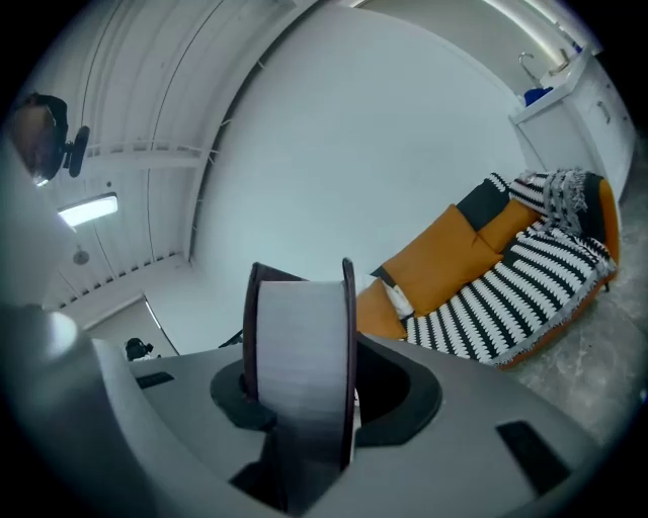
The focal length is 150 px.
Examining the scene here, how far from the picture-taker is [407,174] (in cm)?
78.8

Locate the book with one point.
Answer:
(300, 335)

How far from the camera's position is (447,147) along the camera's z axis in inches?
24.97

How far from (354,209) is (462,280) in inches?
29.13

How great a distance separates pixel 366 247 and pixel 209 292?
2.580 meters

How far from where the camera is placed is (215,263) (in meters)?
1.955

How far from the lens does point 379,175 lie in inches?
33.68

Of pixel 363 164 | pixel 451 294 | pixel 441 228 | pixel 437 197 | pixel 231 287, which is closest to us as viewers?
pixel 451 294

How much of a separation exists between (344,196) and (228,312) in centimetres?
246.3

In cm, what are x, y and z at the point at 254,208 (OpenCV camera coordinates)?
(-65.2, -45.2, 133.3)

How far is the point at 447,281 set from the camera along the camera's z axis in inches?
23.80

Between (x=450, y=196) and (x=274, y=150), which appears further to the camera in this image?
(x=274, y=150)

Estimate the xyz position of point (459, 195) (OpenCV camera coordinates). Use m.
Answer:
(0.801, -0.362, 0.694)

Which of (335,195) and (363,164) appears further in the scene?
(335,195)

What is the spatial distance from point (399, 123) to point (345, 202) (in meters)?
0.619

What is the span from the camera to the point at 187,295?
6.291 feet

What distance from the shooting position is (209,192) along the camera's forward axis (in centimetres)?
157.2

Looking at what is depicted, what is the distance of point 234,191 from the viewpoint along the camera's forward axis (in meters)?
1.384
